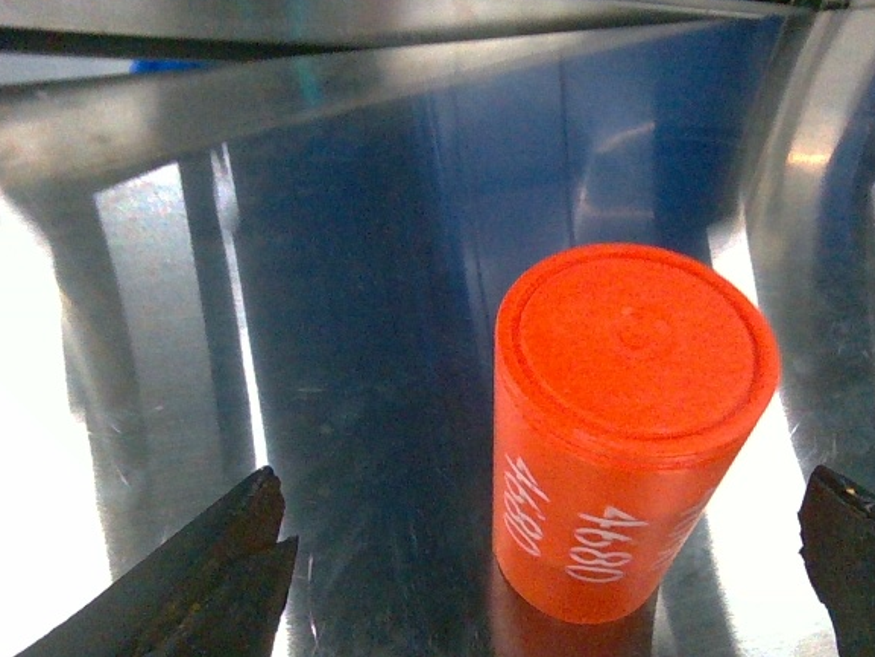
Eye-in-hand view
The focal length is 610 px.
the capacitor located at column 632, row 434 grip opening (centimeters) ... 4.4
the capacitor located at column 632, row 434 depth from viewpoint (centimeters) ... 9.2
